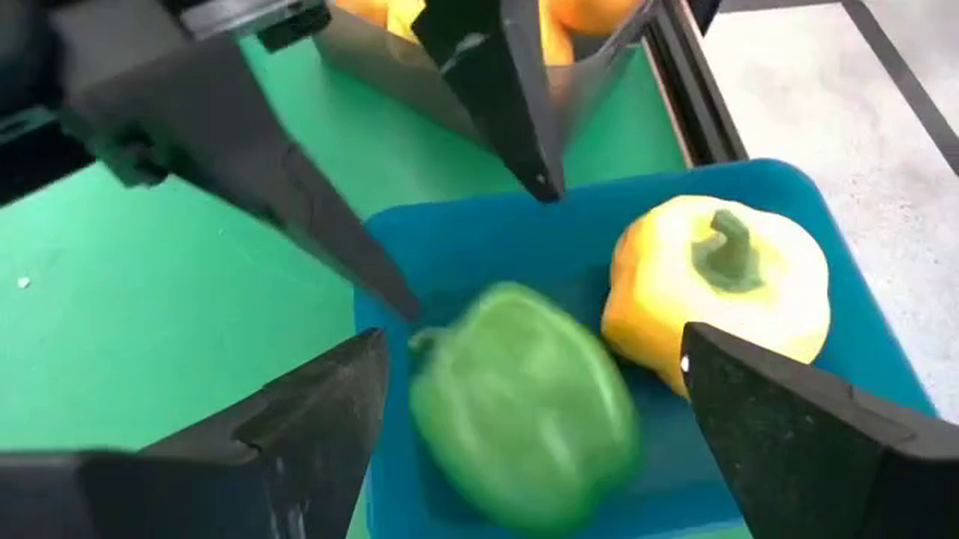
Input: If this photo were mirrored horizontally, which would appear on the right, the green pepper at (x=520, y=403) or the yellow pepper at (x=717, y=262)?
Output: the green pepper
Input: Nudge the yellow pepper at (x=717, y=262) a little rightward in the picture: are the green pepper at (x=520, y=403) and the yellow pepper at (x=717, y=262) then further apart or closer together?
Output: further apart
